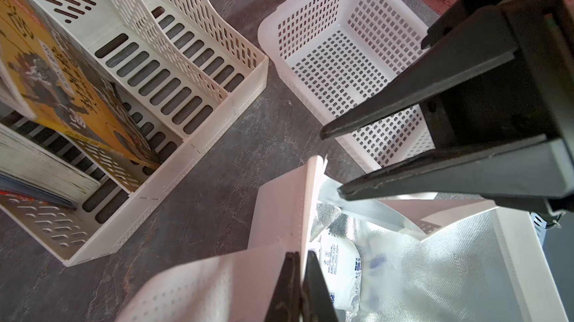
[request] Would a 2 in advance of the TCP along its approach vector fall short of the book at (57,90)? True or false?
[reply] True
[request] To aim the TCP right at the book at (57,90), is that up or down in the image?
[reply] up
[request] Tell me the sideways distance I'd have to cover to line up with the book at (57,90). (in inches)
[reply] left: 7.6
